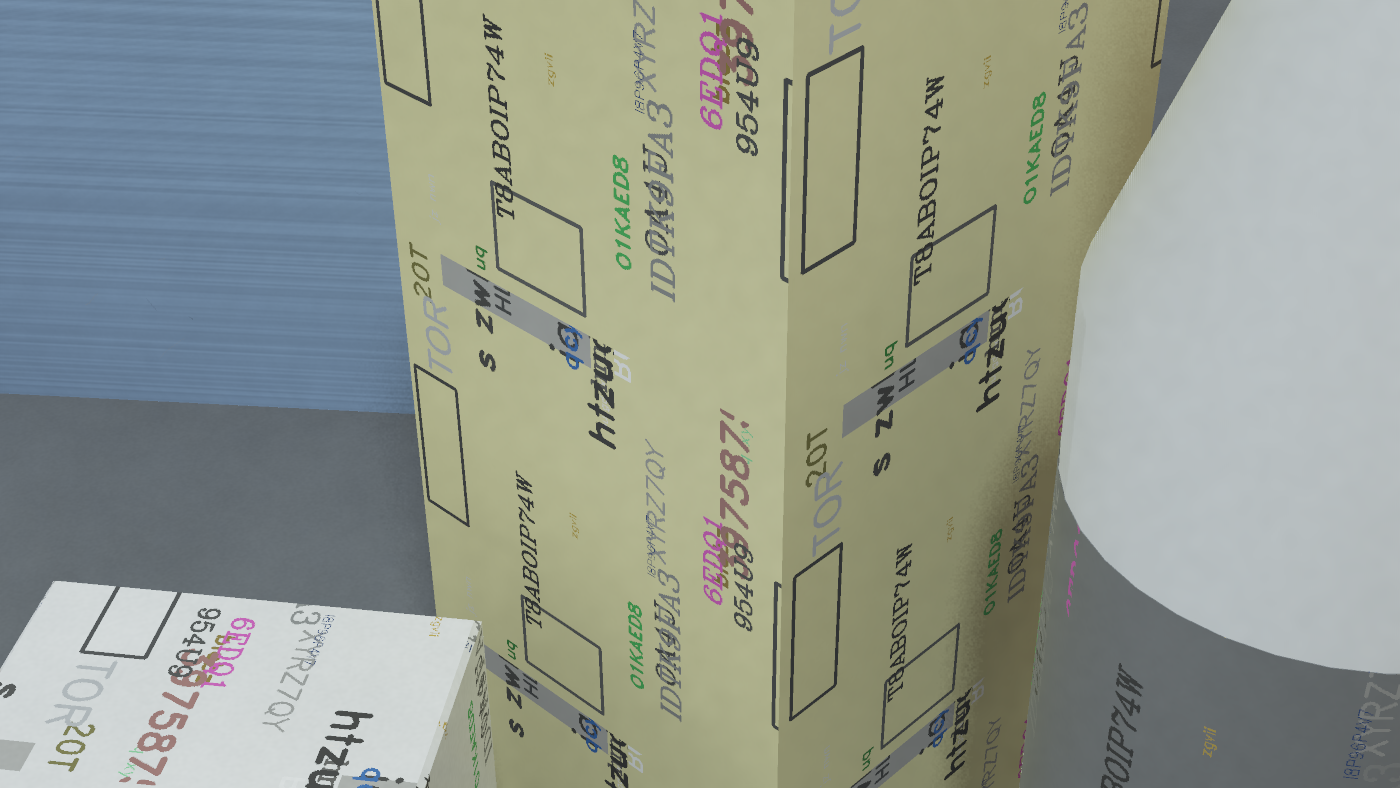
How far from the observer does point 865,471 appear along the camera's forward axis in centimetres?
25.3

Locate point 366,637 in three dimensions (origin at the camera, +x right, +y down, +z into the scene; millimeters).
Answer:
(-43, 31, 270)

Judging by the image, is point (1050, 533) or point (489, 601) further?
point (489, 601)

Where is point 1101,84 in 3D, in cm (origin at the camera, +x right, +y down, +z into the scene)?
(4.9, -3.8, 25.7)

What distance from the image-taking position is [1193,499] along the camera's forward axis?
0.664 ft

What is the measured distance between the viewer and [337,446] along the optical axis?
42.6cm

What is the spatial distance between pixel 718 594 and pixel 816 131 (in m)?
0.068

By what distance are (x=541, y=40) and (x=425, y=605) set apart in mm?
172

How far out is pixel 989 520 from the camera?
283 mm

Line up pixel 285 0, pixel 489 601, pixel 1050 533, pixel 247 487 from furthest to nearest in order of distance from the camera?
pixel 247 487 → pixel 285 0 → pixel 489 601 → pixel 1050 533

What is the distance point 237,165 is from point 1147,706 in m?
0.241

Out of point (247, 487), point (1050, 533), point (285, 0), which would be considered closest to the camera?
point (1050, 533)

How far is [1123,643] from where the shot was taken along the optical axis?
0.219m

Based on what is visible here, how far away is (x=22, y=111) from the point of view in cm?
40.1

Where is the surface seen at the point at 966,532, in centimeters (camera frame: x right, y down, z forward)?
(3.6, 1.8, 27.9)

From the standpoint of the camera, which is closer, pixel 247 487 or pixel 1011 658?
pixel 1011 658

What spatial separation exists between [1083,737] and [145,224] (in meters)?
0.247

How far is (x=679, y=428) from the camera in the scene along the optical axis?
0.250 meters

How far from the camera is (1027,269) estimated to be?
26.2 centimetres

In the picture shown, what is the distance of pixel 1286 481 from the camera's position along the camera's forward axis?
0.195 metres

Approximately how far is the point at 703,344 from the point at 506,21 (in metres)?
0.043

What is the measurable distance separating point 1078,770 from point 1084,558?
2.8cm

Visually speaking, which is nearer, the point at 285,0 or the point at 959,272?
the point at 959,272
